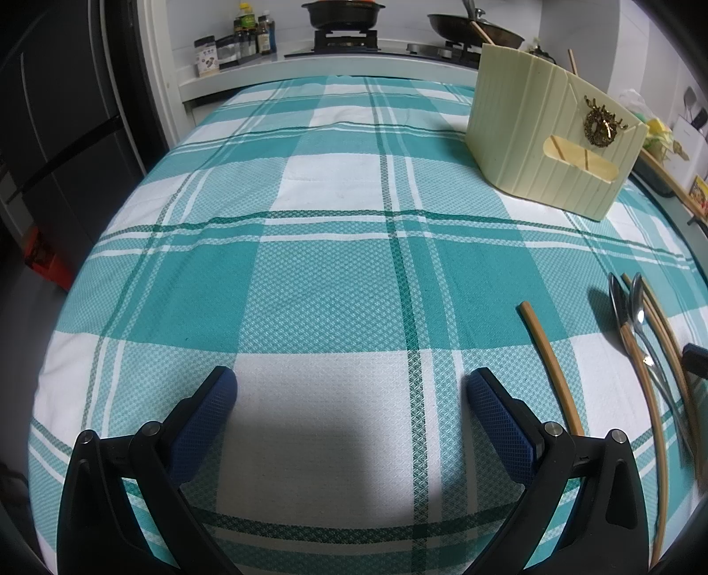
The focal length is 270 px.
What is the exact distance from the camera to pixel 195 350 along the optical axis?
0.11m

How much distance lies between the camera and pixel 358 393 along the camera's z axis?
0.11m

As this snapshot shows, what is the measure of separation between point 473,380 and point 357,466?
2.26 inches

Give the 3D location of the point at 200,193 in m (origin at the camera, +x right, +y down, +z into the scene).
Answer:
(-0.125, -0.083, 0.191)

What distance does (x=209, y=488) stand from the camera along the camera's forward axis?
78 millimetres

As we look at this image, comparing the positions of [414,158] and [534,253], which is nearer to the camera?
[534,253]

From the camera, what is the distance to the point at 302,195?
18.3 centimetres

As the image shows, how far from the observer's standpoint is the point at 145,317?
0.12m

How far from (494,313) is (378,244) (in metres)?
0.07

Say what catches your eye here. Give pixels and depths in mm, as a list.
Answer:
- lone chopstick (551, 367): 106 mm
- holder (549, 137): 148 mm

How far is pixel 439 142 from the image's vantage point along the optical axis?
9.72 inches

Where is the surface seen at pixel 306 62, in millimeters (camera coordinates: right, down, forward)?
(-96, -490, 421)

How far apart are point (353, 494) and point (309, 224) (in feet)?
0.48

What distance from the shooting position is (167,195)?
0.631 feet

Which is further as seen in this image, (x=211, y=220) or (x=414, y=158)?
(x=414, y=158)

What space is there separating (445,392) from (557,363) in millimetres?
64

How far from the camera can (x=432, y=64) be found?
421mm

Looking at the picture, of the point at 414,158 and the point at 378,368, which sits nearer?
the point at 378,368
